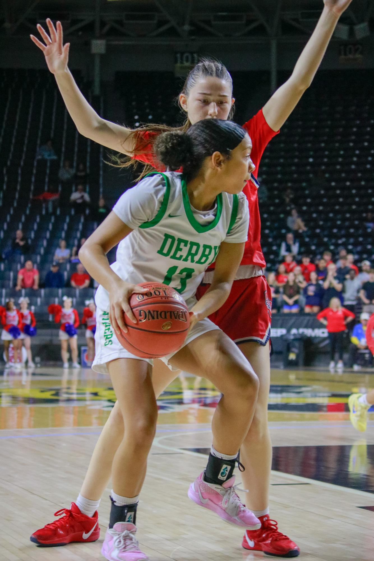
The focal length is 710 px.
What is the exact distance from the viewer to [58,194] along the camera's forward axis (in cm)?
1875

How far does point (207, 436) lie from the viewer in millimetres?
5555

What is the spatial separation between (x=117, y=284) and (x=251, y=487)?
108 cm

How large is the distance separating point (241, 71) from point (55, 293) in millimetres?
10760

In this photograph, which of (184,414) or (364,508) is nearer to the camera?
(364,508)

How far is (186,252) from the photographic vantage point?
8.79ft

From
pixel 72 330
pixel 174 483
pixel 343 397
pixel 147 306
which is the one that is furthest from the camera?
pixel 72 330

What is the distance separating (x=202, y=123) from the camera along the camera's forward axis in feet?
8.79

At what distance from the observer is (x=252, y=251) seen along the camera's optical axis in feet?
9.97

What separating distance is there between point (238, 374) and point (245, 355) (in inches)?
14.1

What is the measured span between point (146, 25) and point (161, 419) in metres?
17.5

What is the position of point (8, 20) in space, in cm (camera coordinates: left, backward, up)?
(524, -2086, 762)

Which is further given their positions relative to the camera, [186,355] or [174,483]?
[174,483]

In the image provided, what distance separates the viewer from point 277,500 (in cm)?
352

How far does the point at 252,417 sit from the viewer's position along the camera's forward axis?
8.64 feet

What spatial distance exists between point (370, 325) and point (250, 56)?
18879 millimetres

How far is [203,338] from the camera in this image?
266 cm

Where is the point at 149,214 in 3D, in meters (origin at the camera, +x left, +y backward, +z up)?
(0.14, -2.57, 0.24)

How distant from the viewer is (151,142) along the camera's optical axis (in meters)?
3.06

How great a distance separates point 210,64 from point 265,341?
1.20m

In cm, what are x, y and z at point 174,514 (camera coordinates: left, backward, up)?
(6, -324, -107)

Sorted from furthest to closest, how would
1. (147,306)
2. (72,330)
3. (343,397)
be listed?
(72,330), (343,397), (147,306)

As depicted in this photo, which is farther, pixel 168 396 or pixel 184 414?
pixel 168 396
